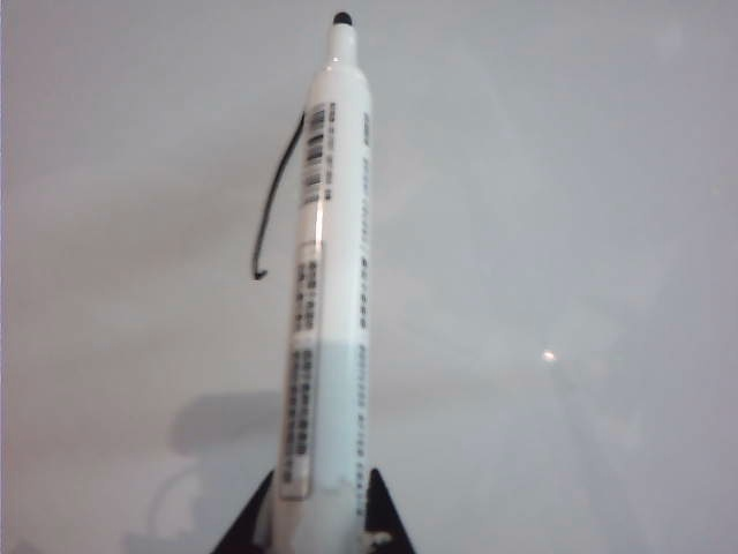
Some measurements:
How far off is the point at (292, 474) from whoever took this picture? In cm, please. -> 8.2
